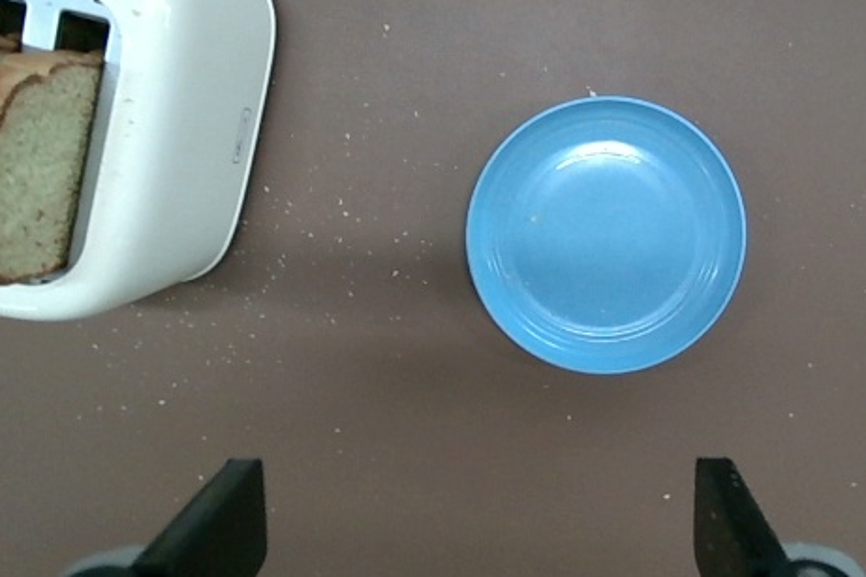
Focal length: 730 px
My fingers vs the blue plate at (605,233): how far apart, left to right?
7 centimetres to the right.

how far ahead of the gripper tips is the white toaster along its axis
About 22 centimetres.

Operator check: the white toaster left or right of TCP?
Left.

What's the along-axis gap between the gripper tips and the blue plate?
About 37 centimetres.

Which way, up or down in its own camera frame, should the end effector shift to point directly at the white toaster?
Up.

